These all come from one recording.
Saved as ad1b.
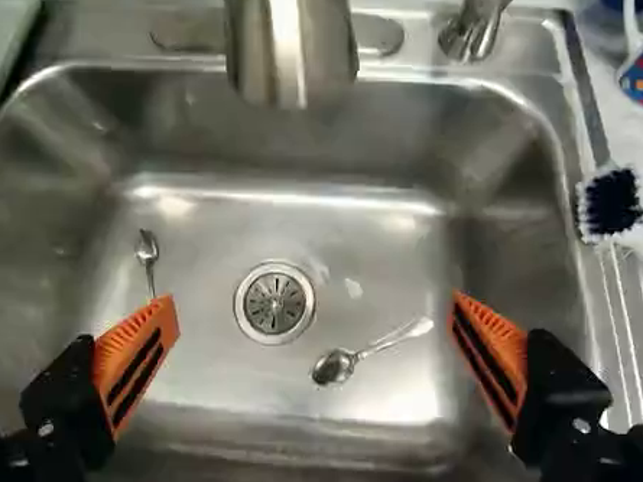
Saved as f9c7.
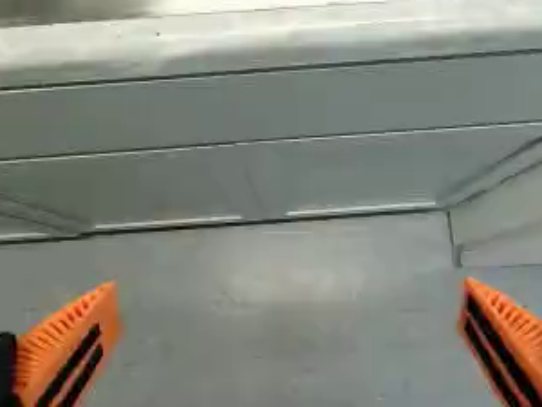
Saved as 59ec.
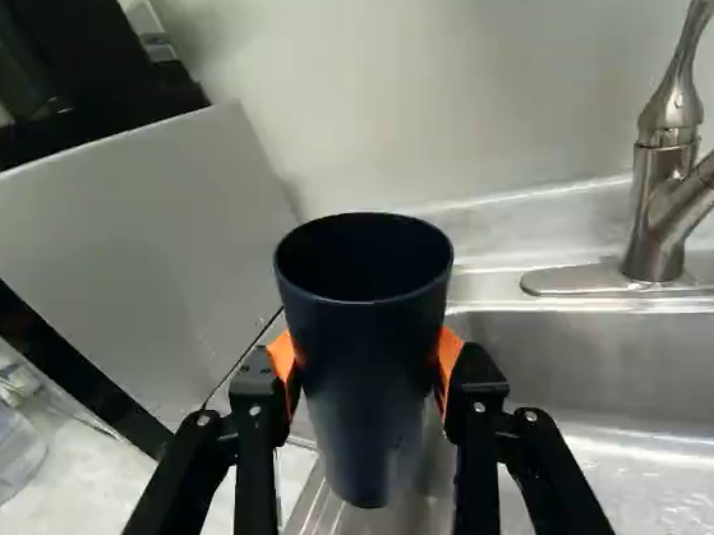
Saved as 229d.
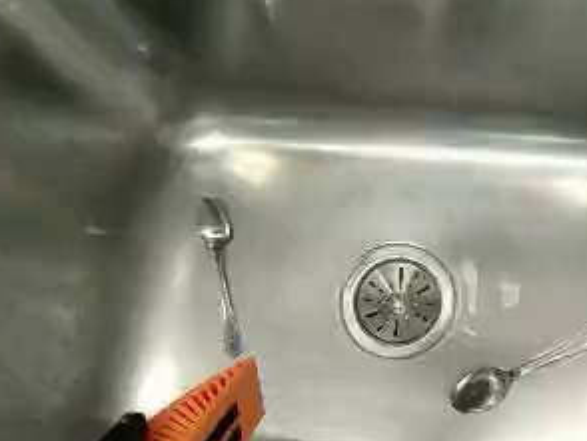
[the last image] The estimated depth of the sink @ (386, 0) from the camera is 35.8 centimeters.
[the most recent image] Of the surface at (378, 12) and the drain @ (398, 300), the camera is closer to the surface at (378, 12).
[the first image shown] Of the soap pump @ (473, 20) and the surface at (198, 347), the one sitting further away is the surface at (198, 347).
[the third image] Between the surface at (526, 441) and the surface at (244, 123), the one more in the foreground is the surface at (526, 441).
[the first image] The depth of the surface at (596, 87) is 33.6 centimeters.
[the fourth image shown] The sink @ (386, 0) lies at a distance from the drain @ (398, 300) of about 25.7 centimeters.
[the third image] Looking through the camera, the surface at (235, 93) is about 52.5 centimeters away.
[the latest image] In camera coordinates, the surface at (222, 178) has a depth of 53.2 centimeters.
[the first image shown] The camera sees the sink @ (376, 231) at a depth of 49.6 centimeters.
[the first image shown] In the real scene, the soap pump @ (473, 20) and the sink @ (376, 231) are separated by 27.2 centimeters, point to point.
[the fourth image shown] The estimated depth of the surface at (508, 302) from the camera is 41.3 centimeters.
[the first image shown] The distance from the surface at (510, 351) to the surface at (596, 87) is 34.0 centimeters.
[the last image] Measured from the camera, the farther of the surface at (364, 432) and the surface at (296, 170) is the surface at (296, 170).
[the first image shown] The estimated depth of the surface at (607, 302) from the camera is 27.5 centimeters.
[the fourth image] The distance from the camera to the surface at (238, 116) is 52.4 centimeters.
